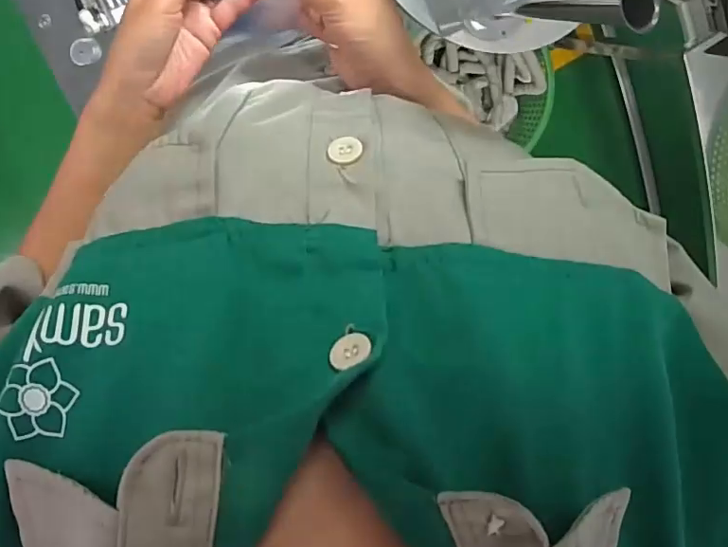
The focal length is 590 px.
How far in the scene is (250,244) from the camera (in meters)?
0.216

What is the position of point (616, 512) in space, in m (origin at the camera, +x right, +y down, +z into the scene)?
(0.096, 0.092, 0.191)

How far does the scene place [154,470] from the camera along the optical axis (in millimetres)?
141

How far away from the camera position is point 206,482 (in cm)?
14.8

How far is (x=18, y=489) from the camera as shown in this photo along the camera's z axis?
6.24 inches

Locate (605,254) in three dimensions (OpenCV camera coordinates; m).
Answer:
(0.112, -0.005, 0.255)

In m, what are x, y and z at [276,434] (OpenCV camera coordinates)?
(-0.023, 0.046, 0.161)

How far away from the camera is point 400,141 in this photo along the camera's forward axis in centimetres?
25.9

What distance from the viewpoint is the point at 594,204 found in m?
0.266

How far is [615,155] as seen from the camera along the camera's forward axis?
5.236ft

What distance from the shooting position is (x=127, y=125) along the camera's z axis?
13.50 inches

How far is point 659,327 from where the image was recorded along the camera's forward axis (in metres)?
0.243
